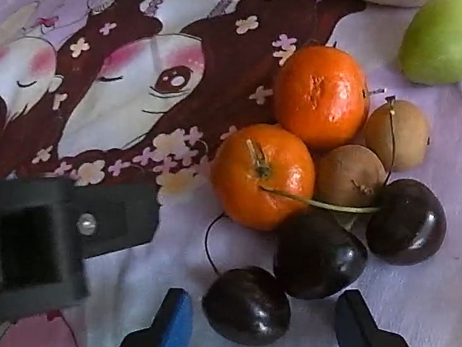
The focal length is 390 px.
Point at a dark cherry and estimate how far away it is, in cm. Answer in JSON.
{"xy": [404, 231], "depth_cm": 11.5}
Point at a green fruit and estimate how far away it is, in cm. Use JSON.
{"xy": [450, 40], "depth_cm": 13.4}
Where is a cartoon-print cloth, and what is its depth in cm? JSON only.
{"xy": [145, 34], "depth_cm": 20.9}
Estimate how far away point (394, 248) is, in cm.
11.7
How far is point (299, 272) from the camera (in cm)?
12.1
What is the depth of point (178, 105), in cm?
18.0
